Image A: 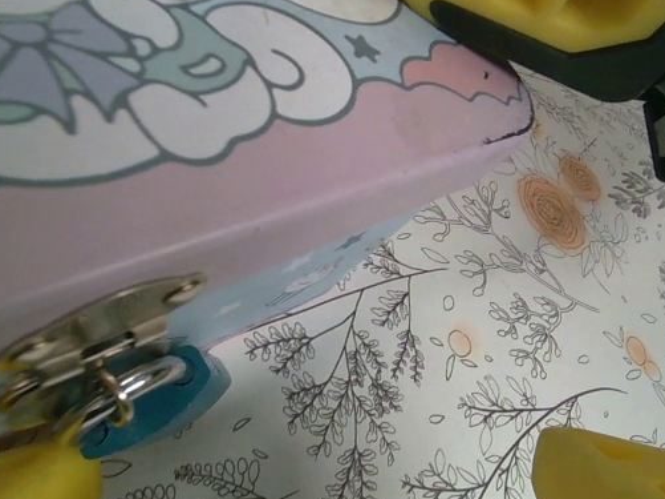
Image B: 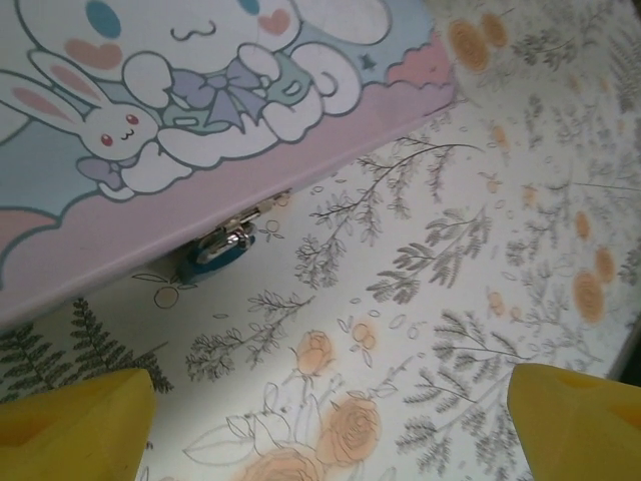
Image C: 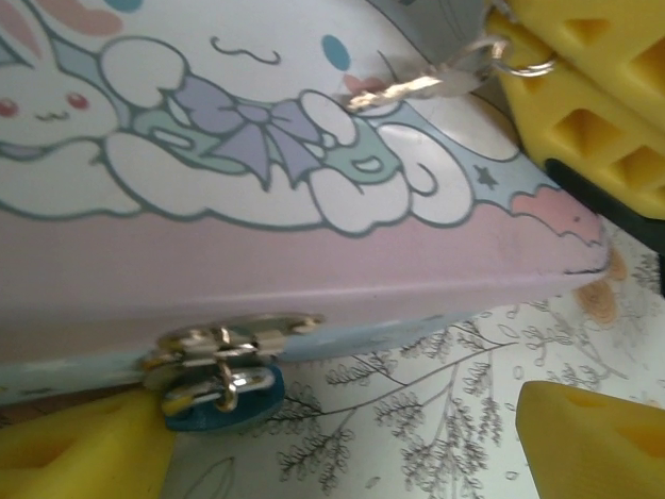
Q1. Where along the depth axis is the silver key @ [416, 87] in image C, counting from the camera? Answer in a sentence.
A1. The range from the camera to the silver key @ [416, 87] in image C is 7.7 cm.

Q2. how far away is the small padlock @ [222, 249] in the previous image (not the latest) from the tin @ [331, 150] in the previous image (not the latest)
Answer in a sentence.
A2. The real-world distance between the tin @ [331, 150] in the previous image (not the latest) and the small padlock @ [222, 249] in the previous image (not the latest) is approximately 4.3 cm.

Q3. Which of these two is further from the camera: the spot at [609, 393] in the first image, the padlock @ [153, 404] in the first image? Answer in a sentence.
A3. Checking the spot at [609, 393] in the first image against the padlock @ [153, 404] in the first image, the farther from the camera turns out to be the spot at [609, 393] in the first image.

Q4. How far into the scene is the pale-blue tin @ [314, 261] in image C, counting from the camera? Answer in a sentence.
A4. Relative to the camera, the pale-blue tin @ [314, 261] in image C sits at a depth of 5.2 cm.

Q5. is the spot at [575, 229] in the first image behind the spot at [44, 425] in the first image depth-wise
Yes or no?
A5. yes

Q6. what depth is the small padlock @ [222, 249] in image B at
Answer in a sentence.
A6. Looking through the camera, the small padlock @ [222, 249] in image B is about 11.5 cm away.

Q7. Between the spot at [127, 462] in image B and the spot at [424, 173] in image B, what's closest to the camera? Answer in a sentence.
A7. Out of the spot at [127, 462] in image B and the spot at [424, 173] in image B, closest to the camera is the spot at [127, 462] in image B.

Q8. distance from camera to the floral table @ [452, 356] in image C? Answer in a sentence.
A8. The scene depth at the floral table @ [452, 356] in image C is 15.6 cm.

